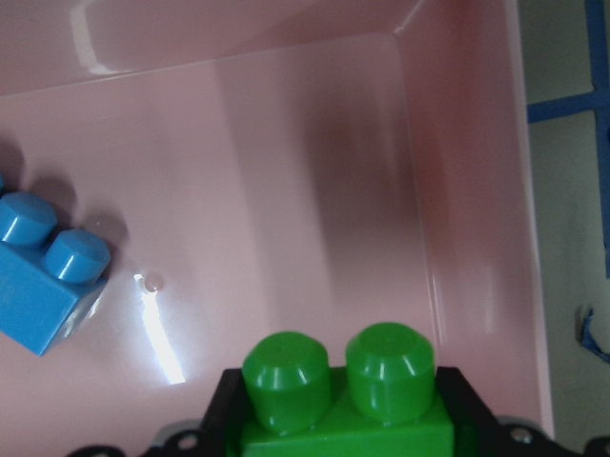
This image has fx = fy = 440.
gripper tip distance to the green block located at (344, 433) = 3.7 cm
